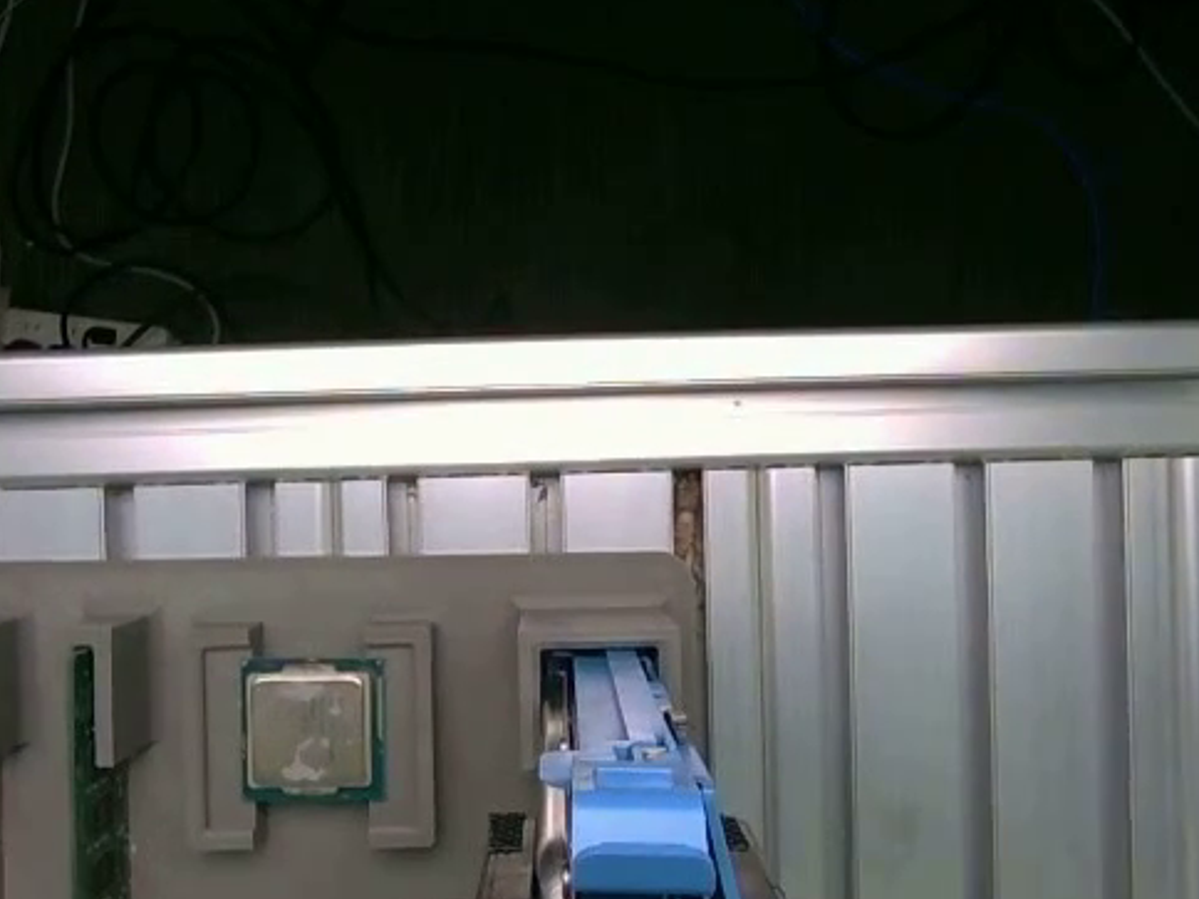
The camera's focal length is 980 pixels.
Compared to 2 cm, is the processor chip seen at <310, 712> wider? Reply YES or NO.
YES
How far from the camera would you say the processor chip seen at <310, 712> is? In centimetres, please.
25.4
